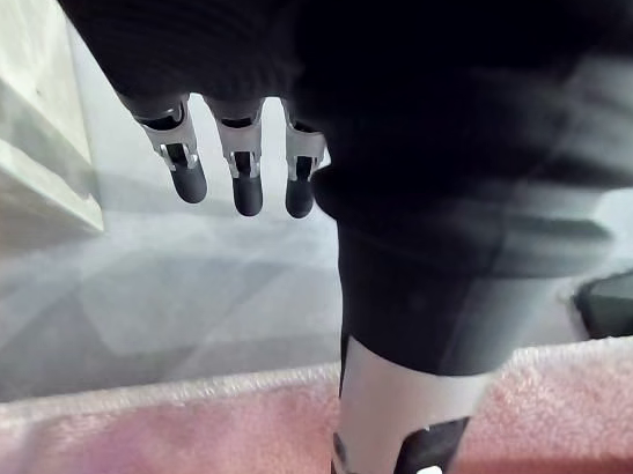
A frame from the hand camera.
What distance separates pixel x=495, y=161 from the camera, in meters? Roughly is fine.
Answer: 0.05
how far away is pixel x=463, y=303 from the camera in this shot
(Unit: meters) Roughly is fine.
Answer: 0.06
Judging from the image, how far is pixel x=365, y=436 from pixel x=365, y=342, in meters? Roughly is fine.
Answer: 0.02
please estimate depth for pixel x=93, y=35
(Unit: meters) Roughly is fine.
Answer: 0.07
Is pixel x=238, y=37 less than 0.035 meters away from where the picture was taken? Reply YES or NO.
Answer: NO
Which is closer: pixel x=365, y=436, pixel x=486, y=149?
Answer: pixel x=486, y=149
